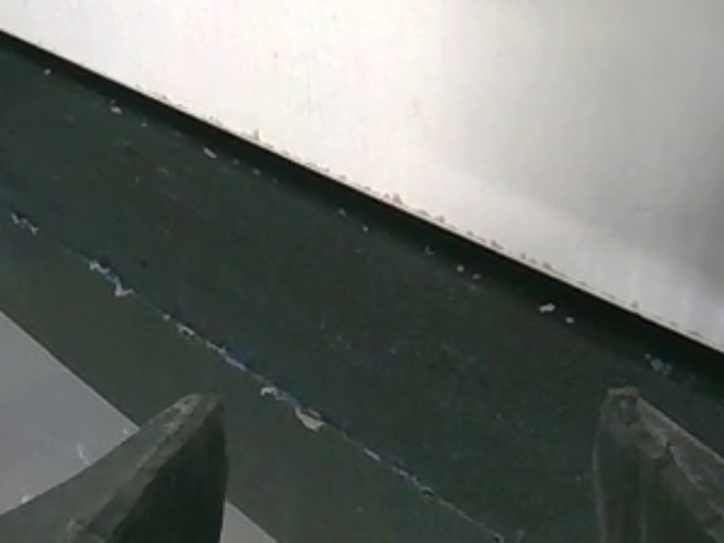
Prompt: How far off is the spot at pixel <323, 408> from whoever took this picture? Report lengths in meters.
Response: ~0.261 m

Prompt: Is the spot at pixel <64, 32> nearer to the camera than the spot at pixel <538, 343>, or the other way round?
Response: the spot at pixel <538, 343>

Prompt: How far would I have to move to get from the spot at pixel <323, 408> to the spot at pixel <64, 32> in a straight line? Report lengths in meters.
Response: ~0.124 m

